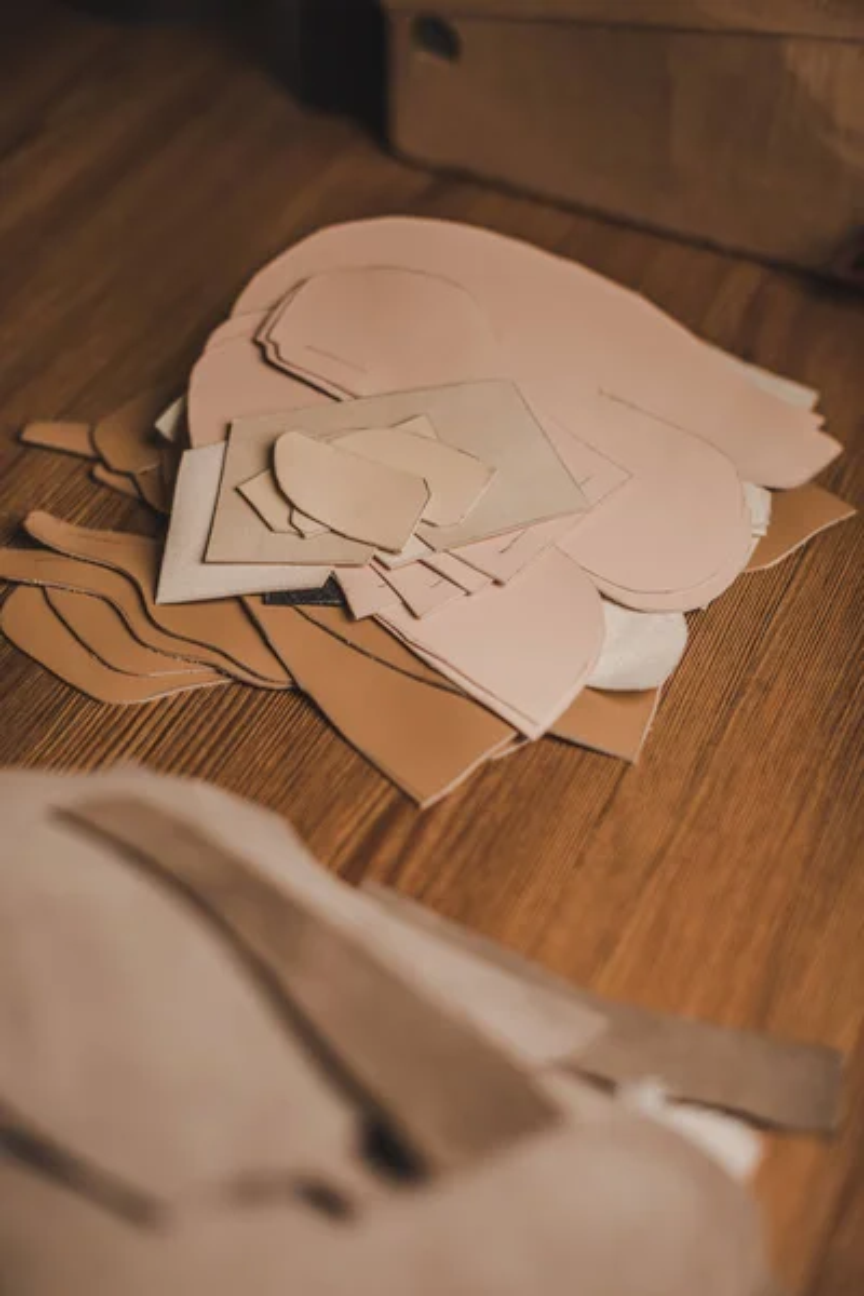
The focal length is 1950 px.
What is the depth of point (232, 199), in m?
1.091
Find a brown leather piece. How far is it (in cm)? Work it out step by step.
Position in the image: (344, 994)
Endpoints: (85, 800), (521, 1137)
Span in pixels = √((521 - 85)² + (1137 - 800)²) = 551 px
Actual span ≈ 18.7 cm
Distance = focal length × actual span / span in pixels = 1950 × 18.7 / 551 = 66.2 cm
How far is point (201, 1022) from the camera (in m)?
0.653
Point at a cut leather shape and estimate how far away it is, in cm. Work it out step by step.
Position in the image: (571, 338)
Endpoints: (316, 234), (834, 446)
Span in pixels = √((834 - 316)² + (446 - 234)²) = 560 px
Actual span ≈ 27.5 cm
Distance = focal length × actual span / span in pixels = 1950 × 27.5 / 560 = 95.8 cm
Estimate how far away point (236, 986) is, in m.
0.660
